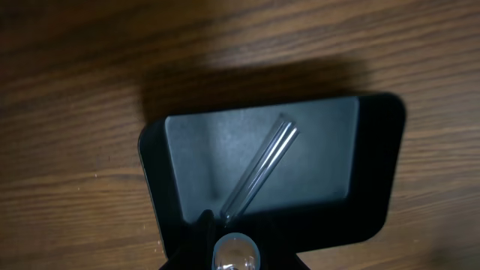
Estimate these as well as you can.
A person stands in front of the camera, facing it. Which of their hands, left or right, is farther from the black tray seen at (322,197)?

right

Suppose the image is mirrored so that its left and right trade places. Is the black tray seen at (322,197) then on the left or right side?

left

